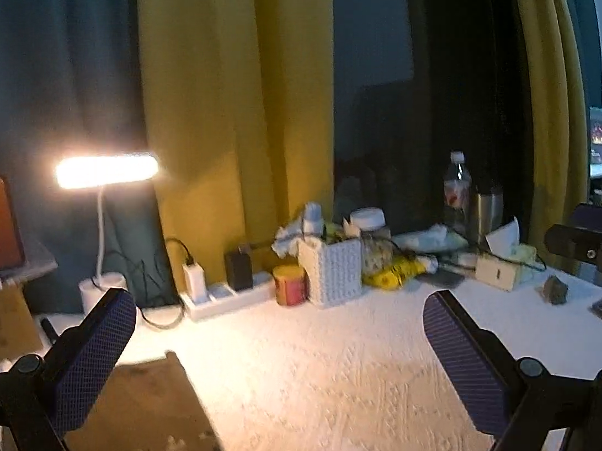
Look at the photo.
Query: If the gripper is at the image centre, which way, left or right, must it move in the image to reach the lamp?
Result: left
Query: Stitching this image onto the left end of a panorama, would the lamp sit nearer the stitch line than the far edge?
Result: no
